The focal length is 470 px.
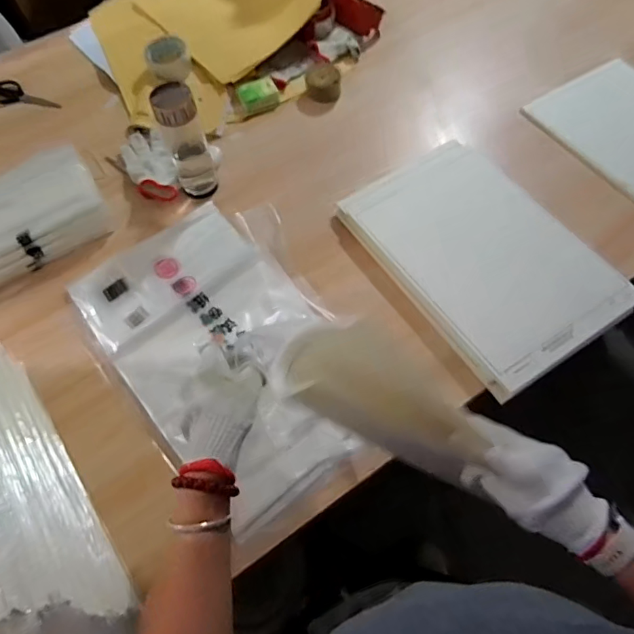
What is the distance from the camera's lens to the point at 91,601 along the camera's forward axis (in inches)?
17.86

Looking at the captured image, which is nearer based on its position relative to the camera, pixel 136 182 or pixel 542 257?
pixel 542 257

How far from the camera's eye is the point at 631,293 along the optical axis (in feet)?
2.239

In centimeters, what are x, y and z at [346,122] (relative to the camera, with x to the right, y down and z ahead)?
(5.7, -37.6, 92.1)

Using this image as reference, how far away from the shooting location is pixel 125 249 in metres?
0.807

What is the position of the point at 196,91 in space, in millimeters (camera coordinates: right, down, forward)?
(-246, -461, 965)

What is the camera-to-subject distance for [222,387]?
17.15 inches

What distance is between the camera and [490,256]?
2.465 feet

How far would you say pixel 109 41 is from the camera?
106.5 centimetres

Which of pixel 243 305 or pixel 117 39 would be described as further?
pixel 117 39

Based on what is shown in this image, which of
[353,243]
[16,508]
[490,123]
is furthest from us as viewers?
[490,123]

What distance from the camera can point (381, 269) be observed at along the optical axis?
0.761 metres

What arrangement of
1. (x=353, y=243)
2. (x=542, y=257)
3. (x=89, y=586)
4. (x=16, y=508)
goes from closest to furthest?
(x=16, y=508) → (x=89, y=586) → (x=542, y=257) → (x=353, y=243)

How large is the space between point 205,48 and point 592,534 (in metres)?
1.077

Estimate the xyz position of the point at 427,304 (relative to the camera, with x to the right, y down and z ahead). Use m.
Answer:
(0.165, -0.019, 0.711)

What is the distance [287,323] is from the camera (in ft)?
2.238

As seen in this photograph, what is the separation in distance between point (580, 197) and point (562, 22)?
1.830ft

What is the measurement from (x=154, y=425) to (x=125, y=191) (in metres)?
0.455

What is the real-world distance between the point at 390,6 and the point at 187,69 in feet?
1.647

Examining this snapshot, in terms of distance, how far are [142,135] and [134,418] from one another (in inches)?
22.24

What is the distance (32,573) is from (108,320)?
0.409m

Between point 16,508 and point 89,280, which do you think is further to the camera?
point 89,280

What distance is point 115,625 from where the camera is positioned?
0.461m
